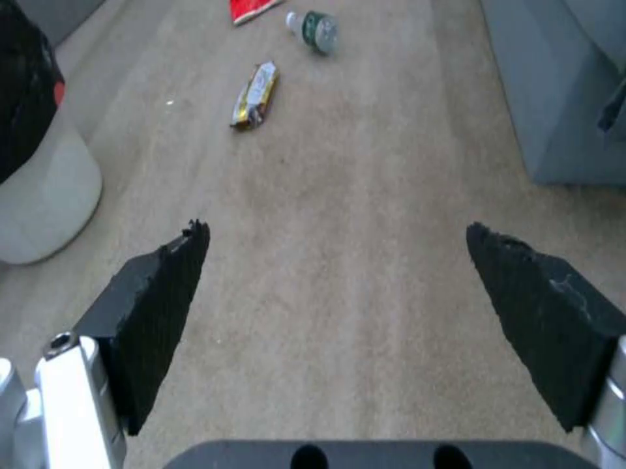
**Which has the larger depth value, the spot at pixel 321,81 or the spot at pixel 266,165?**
spot at pixel 321,81

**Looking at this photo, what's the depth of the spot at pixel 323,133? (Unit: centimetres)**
61.9

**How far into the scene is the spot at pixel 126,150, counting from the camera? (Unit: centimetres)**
68.5

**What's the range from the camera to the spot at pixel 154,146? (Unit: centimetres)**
67.6

